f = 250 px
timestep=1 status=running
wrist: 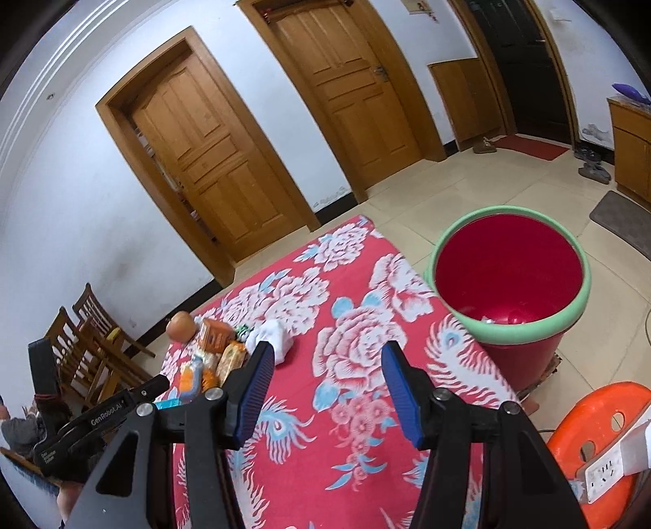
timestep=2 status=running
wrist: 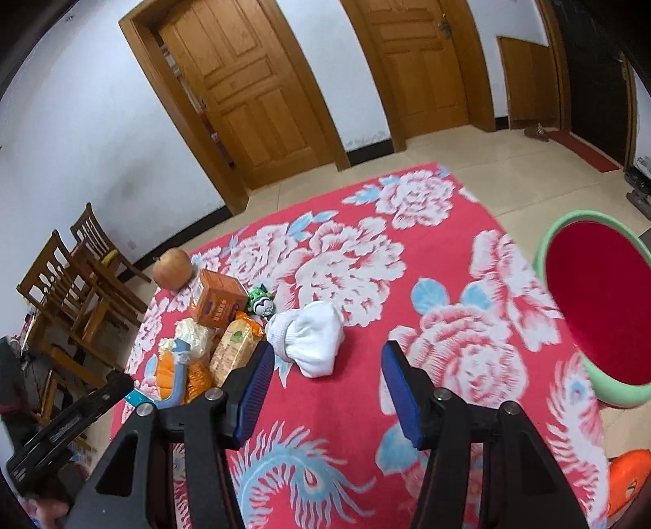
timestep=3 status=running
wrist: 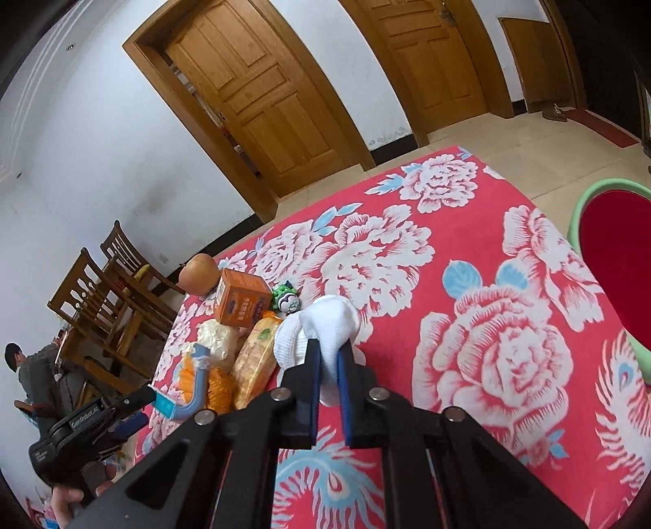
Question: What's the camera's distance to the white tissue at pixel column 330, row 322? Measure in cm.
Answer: 12 centimetres

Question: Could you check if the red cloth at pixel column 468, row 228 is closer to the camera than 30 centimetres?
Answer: yep

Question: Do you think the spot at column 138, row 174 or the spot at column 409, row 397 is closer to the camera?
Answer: the spot at column 409, row 397

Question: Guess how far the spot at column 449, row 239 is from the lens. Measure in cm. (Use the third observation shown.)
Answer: 21 centimetres

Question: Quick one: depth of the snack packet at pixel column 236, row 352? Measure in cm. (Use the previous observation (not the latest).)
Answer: 20 centimetres

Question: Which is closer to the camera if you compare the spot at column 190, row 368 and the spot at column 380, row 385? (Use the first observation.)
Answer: the spot at column 380, row 385

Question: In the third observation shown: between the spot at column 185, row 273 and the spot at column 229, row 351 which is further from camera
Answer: the spot at column 185, row 273

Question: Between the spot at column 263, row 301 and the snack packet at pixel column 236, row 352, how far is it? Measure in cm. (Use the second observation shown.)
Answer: 6 centimetres

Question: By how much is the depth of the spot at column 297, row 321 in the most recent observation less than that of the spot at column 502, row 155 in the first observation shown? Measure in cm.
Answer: 136 centimetres

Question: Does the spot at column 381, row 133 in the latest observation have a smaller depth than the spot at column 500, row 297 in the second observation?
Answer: nope

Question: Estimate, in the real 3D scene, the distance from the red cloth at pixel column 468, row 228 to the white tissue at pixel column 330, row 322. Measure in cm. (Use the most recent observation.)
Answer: 17 centimetres

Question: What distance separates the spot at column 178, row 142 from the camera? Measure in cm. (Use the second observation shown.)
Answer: 133 centimetres

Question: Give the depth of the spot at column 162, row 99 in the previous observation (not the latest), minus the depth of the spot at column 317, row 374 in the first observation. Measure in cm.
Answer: 79 centimetres

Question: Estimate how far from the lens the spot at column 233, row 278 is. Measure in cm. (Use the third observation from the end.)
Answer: 208 centimetres

